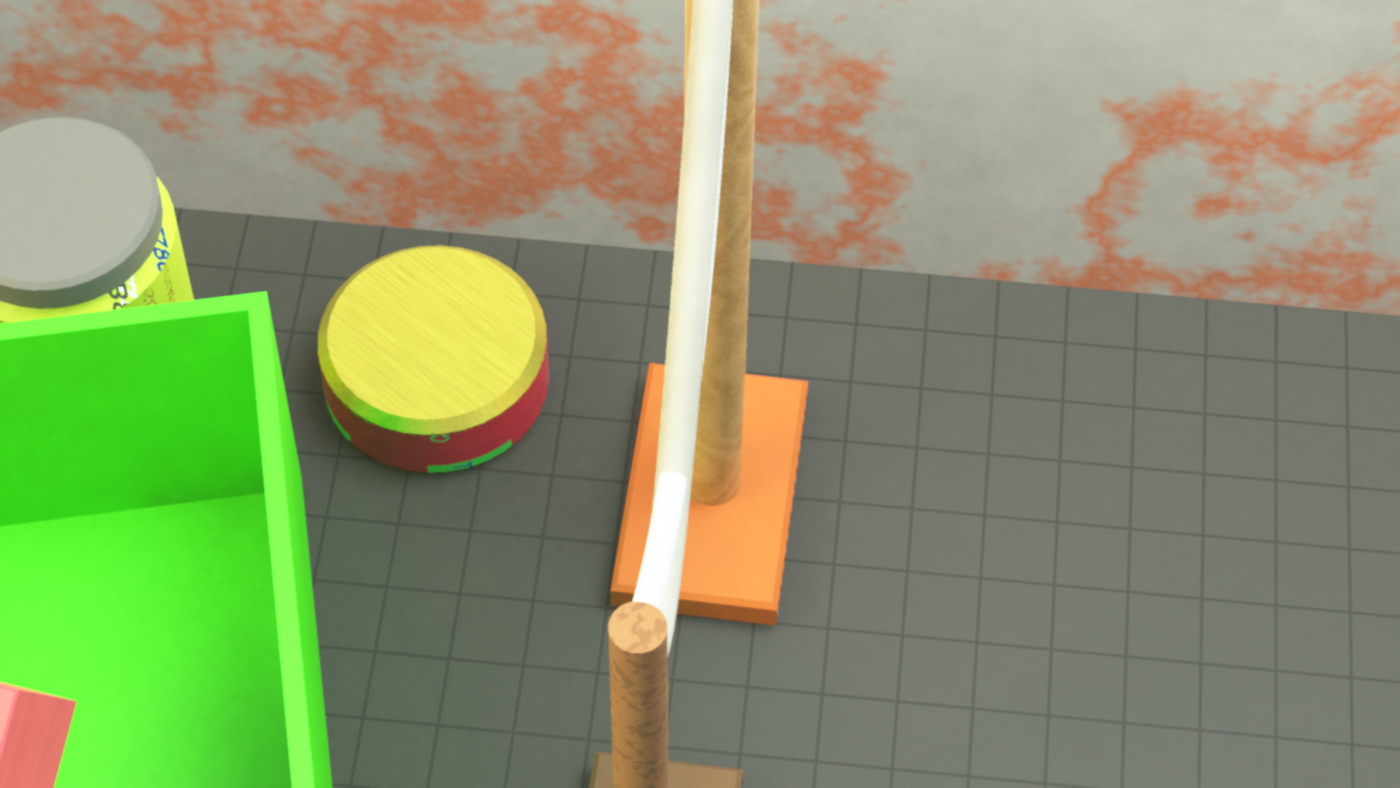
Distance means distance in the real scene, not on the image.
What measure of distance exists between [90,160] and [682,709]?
0.28 m

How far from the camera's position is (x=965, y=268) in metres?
1.70

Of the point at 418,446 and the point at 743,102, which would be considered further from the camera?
the point at 418,446

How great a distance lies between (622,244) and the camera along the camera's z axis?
5.624ft

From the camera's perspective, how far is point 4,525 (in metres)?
1.14

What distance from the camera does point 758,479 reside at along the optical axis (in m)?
1.14

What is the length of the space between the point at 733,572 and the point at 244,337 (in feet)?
0.64

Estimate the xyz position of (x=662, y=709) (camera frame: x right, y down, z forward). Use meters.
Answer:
(-0.011, 0.091, 0.898)

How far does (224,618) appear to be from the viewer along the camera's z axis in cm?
111.7

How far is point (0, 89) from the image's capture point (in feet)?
5.43

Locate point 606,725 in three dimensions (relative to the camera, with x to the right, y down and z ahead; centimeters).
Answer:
(-3.3, 11.7, 109.8)

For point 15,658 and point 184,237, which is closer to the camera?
point 15,658

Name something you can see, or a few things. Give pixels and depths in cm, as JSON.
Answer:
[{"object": "can", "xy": [434, 359], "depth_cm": 114.1}]

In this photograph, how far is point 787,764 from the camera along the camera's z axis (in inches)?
42.91

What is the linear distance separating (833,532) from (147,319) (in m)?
0.27

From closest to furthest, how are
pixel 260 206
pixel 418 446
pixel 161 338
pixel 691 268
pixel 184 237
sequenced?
pixel 691 268 → pixel 161 338 → pixel 418 446 → pixel 184 237 → pixel 260 206

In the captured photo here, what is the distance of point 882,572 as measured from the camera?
1.13m

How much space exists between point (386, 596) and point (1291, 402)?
13.74 inches
